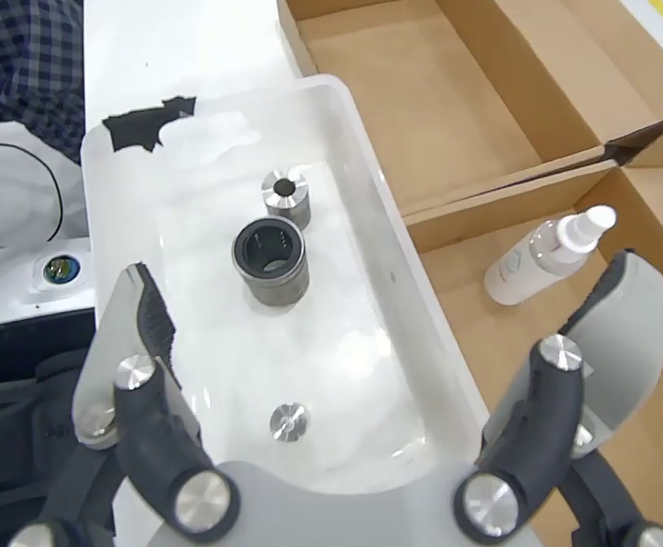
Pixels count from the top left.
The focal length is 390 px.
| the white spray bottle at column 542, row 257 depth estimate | 240 millimeters. |
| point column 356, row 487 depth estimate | 287 millimeters. |
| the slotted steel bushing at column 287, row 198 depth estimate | 309 millimeters. |
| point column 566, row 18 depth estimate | 426 millimeters. |
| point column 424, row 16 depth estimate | 436 millimeters. |
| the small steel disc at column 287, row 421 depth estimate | 266 millimeters. |
